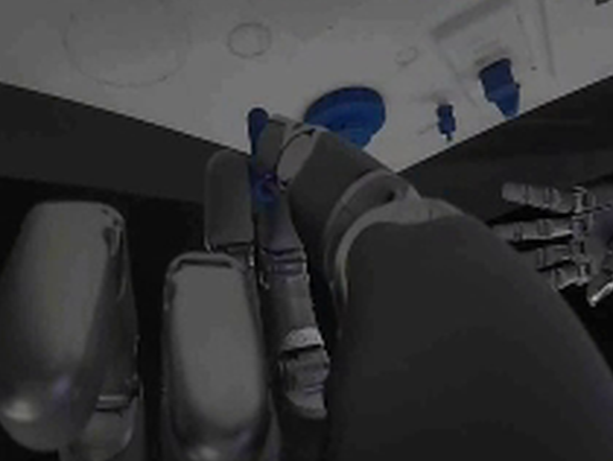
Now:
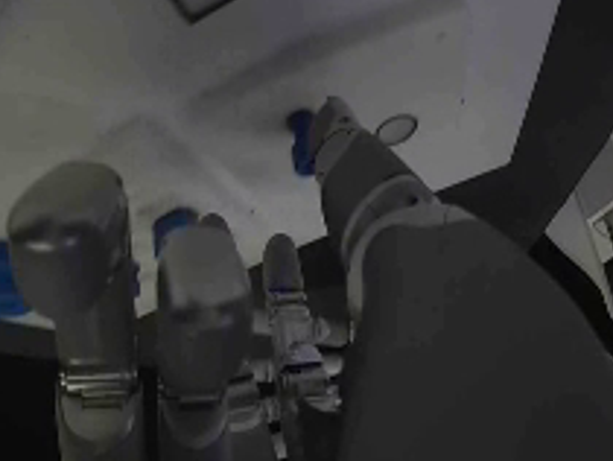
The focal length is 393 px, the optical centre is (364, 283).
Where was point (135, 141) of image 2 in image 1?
[500, 5]
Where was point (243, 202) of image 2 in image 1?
[533, 61]
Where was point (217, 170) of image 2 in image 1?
[538, 31]
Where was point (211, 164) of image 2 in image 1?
[536, 26]
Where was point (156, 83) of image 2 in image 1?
out of view
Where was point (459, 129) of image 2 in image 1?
out of view
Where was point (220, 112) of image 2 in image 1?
out of view
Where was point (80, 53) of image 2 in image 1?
out of view
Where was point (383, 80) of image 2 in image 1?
out of view
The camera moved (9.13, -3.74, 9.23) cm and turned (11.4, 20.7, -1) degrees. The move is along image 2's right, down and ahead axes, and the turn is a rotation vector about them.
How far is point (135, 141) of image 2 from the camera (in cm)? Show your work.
In image 1: (500, 5)
Lens distortion: too large to triangulate
Depth ≈ 13.6 cm
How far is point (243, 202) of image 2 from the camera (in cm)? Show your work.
In image 1: (533, 61)
Lens distortion: too large to triangulate
Depth ≈ 19.9 cm
